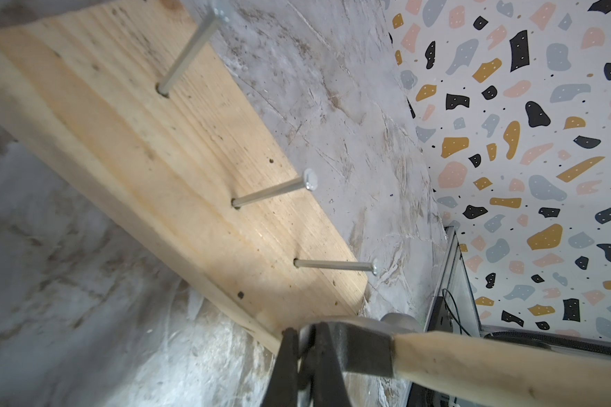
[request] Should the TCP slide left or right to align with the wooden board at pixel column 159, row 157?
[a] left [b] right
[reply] [a]
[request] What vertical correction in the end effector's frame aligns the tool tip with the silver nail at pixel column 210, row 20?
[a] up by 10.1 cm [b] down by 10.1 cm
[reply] [a]
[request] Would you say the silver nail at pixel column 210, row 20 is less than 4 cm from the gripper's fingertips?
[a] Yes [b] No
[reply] [b]
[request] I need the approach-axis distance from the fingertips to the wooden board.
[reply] 2.5 cm.
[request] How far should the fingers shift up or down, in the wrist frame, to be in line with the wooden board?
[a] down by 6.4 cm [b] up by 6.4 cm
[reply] [b]
